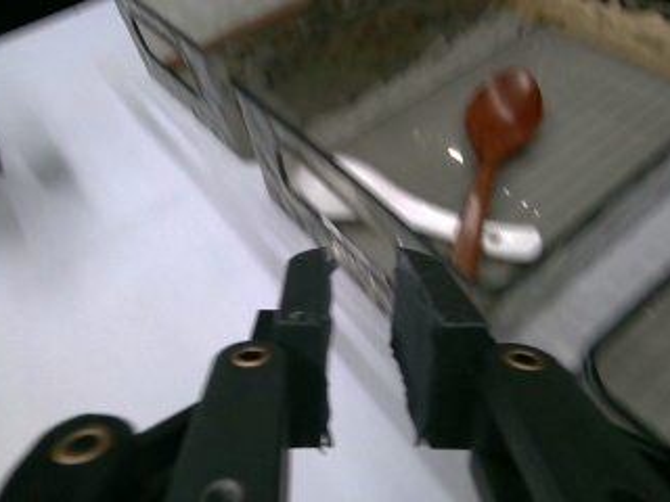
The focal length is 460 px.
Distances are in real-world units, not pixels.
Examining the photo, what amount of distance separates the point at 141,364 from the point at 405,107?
219 millimetres

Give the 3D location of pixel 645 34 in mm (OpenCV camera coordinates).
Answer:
(197, -138, 295)

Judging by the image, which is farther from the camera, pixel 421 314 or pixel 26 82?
pixel 26 82

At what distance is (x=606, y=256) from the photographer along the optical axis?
0.218m

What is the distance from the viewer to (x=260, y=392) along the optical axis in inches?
2.42

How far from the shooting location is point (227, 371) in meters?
0.066

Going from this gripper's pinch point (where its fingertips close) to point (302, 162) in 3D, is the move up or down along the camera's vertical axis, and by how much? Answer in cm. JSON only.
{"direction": "up", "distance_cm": 4.4}

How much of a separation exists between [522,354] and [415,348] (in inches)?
0.77

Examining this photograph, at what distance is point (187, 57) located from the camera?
0.244 meters

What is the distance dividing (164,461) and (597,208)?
0.458ft

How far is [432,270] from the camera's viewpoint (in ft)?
0.304

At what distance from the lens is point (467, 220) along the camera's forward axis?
22.4cm

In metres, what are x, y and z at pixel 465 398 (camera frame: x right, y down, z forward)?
(0.022, 0.025, 0.077)

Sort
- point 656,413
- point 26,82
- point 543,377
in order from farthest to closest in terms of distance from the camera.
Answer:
1. point 26,82
2. point 656,413
3. point 543,377

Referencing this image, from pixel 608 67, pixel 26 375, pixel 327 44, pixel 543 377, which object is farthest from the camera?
pixel 608 67

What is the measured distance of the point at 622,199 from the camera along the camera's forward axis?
0.153 metres

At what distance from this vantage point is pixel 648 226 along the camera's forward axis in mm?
227

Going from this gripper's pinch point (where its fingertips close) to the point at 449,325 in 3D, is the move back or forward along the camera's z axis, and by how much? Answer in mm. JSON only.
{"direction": "back", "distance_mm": 39}

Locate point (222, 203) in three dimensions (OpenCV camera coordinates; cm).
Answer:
(-6.6, -2.8, 26.6)

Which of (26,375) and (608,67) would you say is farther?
(608,67)

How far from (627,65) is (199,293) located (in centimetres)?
30.2

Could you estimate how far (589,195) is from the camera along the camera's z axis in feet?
0.797

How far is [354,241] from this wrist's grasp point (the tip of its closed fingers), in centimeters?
8.4

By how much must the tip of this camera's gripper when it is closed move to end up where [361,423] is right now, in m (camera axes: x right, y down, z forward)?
(0.007, 0.064, 0.074)

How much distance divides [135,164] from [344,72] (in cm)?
14.8

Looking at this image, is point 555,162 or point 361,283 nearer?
point 361,283

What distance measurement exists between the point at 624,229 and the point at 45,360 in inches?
11.15
